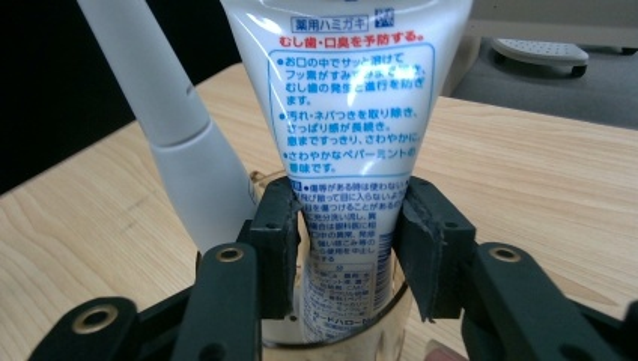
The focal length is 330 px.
A string stretched from the spot at pixel 169,276 to the white toothpaste tube at 343,97 would measure 8 inches.
The additional distance from the camera to the spot at pixel 449,152, beyond the white toothpaste tube at 343,97, is 9 inches.
From the lens, the spot at pixel 428,212 is about 3 inches away.
The spot at pixel 548,179 has a depth from the camera of 10 inches.
Ranking the spot at pixel 208,318 and the spot at pixel 276,221 by depth, the farther comes out as the spot at pixel 276,221.
The distance between the camera and the spot at pixel 401,175 comes out to 3 inches.
